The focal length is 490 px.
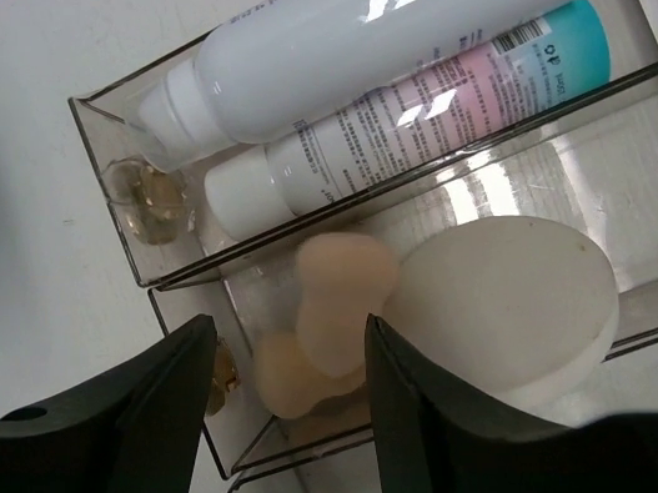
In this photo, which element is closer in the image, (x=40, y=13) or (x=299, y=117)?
(x=299, y=117)

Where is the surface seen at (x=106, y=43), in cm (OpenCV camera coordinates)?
(-11.7, -10.7, 25.6)

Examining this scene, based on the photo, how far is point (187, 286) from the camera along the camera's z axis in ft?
0.69

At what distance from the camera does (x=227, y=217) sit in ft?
0.67

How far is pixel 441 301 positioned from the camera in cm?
18.7

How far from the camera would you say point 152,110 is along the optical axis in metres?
0.18

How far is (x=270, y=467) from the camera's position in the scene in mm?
181

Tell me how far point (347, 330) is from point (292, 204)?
55 mm

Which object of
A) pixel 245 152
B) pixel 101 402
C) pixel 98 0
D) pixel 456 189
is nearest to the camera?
pixel 101 402

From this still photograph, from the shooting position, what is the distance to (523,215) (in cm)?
22.0

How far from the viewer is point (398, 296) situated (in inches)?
7.84

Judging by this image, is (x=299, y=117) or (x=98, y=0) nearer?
(x=299, y=117)

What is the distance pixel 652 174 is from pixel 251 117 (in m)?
0.17

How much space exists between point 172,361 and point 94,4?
0.769 ft

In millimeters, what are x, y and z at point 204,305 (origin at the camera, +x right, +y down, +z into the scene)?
(-56, 26, 217)

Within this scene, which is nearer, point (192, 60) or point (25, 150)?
point (192, 60)

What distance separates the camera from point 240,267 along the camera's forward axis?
239 mm

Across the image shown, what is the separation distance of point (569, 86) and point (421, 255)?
0.272 feet

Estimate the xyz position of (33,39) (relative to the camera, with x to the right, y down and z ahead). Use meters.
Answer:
(-0.161, -0.113, 0.263)

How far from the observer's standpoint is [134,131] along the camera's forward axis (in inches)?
7.16

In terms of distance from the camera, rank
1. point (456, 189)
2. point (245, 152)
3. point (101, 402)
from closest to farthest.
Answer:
1. point (101, 402)
2. point (245, 152)
3. point (456, 189)

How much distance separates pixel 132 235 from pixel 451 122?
12.8 centimetres

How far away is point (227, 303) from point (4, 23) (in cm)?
20.0
